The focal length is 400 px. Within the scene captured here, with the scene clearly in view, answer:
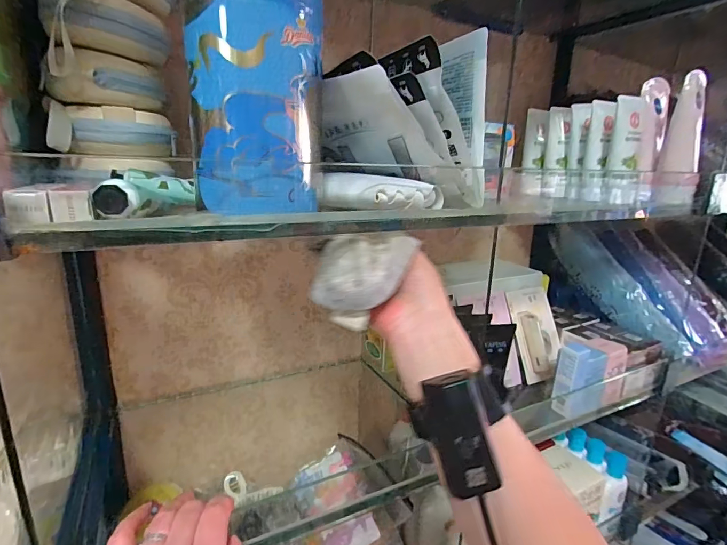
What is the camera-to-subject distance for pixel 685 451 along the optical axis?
67.6cm

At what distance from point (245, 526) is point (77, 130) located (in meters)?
0.457

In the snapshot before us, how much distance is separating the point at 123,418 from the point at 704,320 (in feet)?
2.839

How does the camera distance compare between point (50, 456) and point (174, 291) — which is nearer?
point (50, 456)

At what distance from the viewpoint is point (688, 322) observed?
2.049 ft

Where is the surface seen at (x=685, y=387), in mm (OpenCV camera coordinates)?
(703, 251, 873)

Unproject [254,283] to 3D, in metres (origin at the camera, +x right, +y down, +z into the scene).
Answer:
(-0.142, 0.014, 0.520)

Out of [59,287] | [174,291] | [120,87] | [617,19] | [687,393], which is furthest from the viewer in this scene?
[687,393]

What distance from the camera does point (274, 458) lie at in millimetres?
600

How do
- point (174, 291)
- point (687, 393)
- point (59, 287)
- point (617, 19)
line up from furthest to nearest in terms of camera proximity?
1. point (687, 393)
2. point (617, 19)
3. point (174, 291)
4. point (59, 287)

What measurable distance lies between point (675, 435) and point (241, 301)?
80.8 cm

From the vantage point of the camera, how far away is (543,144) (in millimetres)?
586

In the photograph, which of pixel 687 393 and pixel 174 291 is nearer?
pixel 174 291

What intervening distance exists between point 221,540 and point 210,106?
0.946 feet

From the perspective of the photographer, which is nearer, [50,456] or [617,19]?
[50,456]

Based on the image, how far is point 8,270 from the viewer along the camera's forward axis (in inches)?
15.88

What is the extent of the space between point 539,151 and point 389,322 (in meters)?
0.441

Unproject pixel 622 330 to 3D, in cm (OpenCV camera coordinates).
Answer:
(39.9, 9.0, 61.7)

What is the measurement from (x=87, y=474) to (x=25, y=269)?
0.781 ft

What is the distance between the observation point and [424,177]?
335mm

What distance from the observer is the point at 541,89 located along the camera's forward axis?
0.670 meters

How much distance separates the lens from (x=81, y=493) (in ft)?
1.445

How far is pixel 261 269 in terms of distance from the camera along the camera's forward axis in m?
0.519
